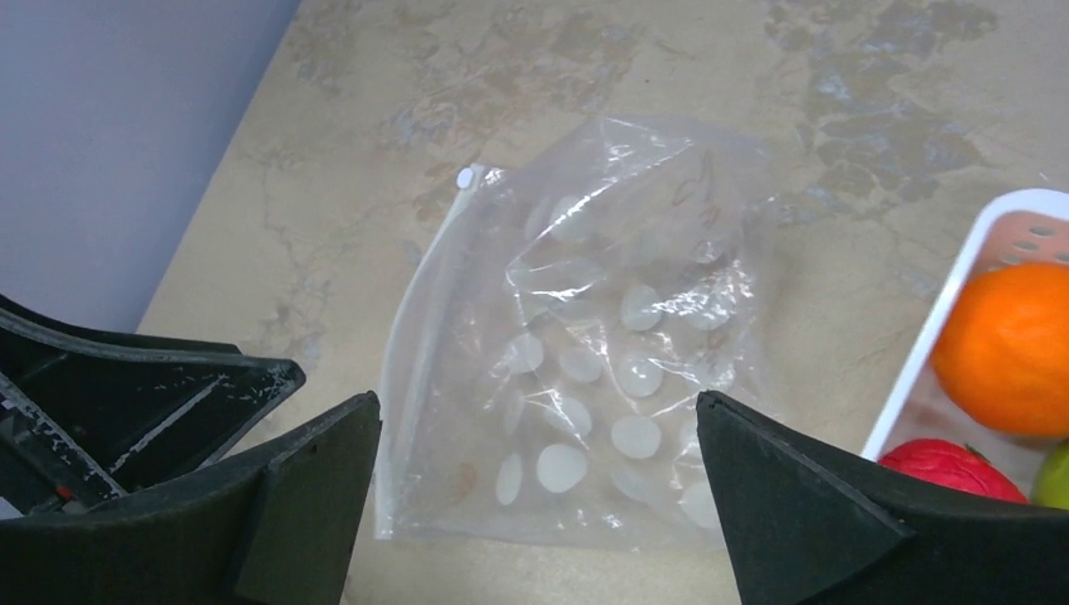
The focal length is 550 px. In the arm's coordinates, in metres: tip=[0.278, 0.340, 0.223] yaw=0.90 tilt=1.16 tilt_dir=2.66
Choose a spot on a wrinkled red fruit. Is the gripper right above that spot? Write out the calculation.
Wrinkled red fruit: at (933, 460)
Where the gripper would land: (677, 450)
Gap right in the picture ≈ 0.121 m
Gap up in the picture ≈ -0.010 m
Picture right, in the arm's axes = (cos(yaw), sin(yaw)) = (cos(0.90), sin(0.90)) = (0.622, 0.783)
Picture up, in the arm's axes = (-sin(yaw), cos(yaw)) = (-0.783, 0.622)
Move = gap right × picture right + gap up × picture up = 0.121 × (0.622, 0.783) + (-0.010) × (-0.783, 0.622) = (0.083, 0.089) m
New position = tip + move = (0.278, 0.340) + (0.083, 0.089) = (0.361, 0.429) m
Distance to move = √(0.083² + 0.089²) = 0.122 m
Lined up (within 0.02 m)? 0.122 ≥ 0.02, so no
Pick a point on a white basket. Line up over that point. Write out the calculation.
White basket: at (1019, 233)
Where the gripper would land: (677, 450)
Gap right in the picture ≈ 0.164 m
Gap up in the picture ≈ 0.080 m
Picture right, in the arm's axes = (cos(yaw), sin(yaw)) = (cos(0.90), sin(0.90)) = (0.622, 0.783)
Picture up, in the arm's axes = (-sin(yaw), cos(yaw)) = (-0.783, 0.622)
Move = gap right × picture right + gap up × picture up = 0.164 × (0.622, 0.783) + 0.080 × (-0.783, 0.622) = (0.039, 0.178) m
New position = tip + move = (0.278, 0.340) + (0.039, 0.178) = (0.317, 0.518) m
Distance to move = √(0.039² + 0.178²) = 0.182 m
Lined up before the move (within 0.02 m)? 0.182 ≥ 0.02, so no
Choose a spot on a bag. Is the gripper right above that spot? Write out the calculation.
Bag: at (580, 311)
Where the gripper would land: (677, 450)
Gap right in the picture ≈ -0.057 m
Gap up in the picture ≈ 0.093 m
Picture right, in the arm's axes = (cos(yaw), sin(yaw)) = (cos(0.90), sin(0.90)) = (0.622, 0.783)
Picture up, in the arm's axes = (-sin(yaw), cos(yaw)) = (-0.783, 0.622)
Move = gap right × picture right + gap up × picture up = -0.057 × (0.622, 0.783) + 0.093 × (-0.783, 0.622) = (-0.108, 0.013) m
New position = tip + move = (0.278, 0.340) + (-0.108, 0.013) = (0.170, 0.353) m
Distance to move = √((-0.108)² + 0.013²) = 0.109 m
Lined up (within 0.02 m)? 0.109 ≥ 0.02, so no
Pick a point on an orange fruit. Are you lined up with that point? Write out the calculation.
Orange fruit: at (1000, 353)
Where the gripper would land: (677, 450)
Gap right in the picture ≈ 0.147 m
Gap up in the picture ≈ 0.030 m
Picture right, in the arm's axes = (cos(yaw), sin(yaw)) = (cos(0.90), sin(0.90)) = (0.622, 0.783)
Picture up, in the arm's axes = (-sin(yaw), cos(yaw)) = (-0.783, 0.622)
Move = gap right × picture right + gap up × picture up = 0.147 × (0.622, 0.783) + 0.030 × (-0.783, 0.622) = (0.068, 0.134) m
New position = tip + move = (0.278, 0.340) + (0.068, 0.134) = (0.346, 0.474) m
Distance to move = √(0.068² + 0.134²) = 0.150 m
Lined up (within 0.02 m)? 0.150 ≥ 0.02, so no
